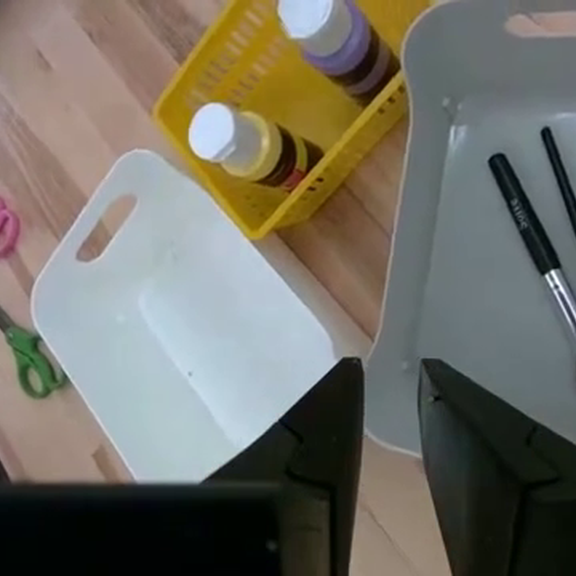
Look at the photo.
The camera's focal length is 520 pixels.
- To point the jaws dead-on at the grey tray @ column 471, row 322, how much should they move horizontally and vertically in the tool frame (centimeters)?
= right by 6.1, down by 6.3
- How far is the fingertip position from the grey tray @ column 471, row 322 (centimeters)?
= 19.4
